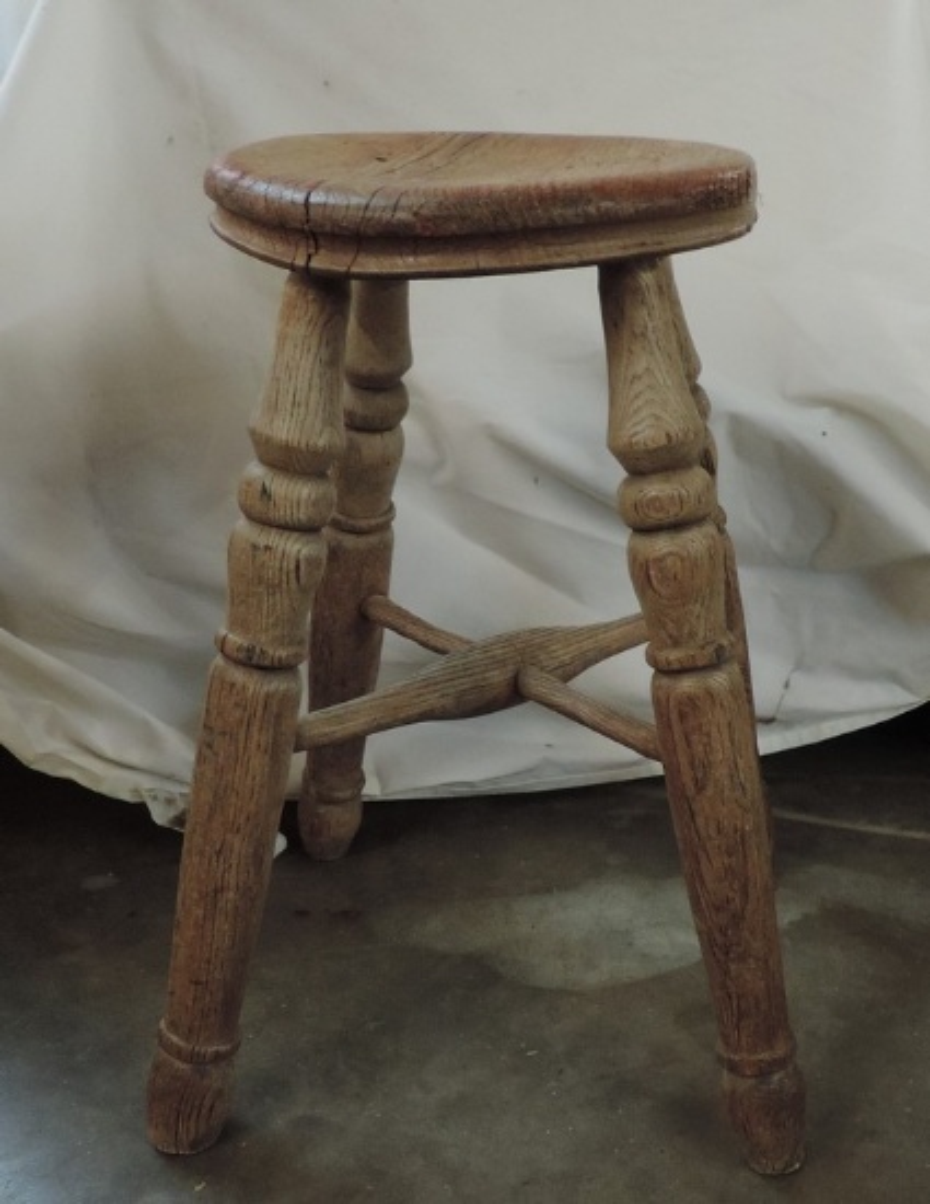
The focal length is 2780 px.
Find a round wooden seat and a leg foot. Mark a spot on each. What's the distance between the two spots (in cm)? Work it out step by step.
Round wooden seat: at (473, 200), depth ≈ 134.5 cm
Leg foot: at (187, 1097), depth ≈ 151.7 cm
Gap across the image ≈ 49.1 cm
Depth gap = 151.7 - 134.5 = 17.2 cm
Straight-line distance = sqrt(gap across the image^2 + depth gap^2) = sqrt(49.1^2 + 17.2^2) = 52.0 cm
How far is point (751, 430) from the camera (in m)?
1.929
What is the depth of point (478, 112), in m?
1.864
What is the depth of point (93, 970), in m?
1.701
